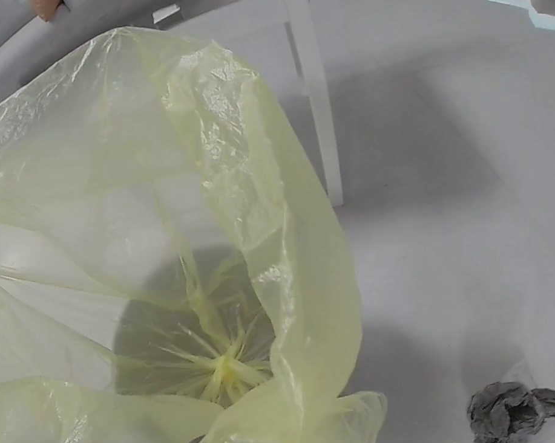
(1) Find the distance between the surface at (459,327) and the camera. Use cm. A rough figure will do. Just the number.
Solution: 43
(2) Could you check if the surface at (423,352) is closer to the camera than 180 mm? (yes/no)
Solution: No
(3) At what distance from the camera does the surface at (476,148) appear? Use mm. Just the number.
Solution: 604
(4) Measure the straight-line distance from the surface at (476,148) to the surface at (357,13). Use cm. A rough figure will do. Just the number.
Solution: 74
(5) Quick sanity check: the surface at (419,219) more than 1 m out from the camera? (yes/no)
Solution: No
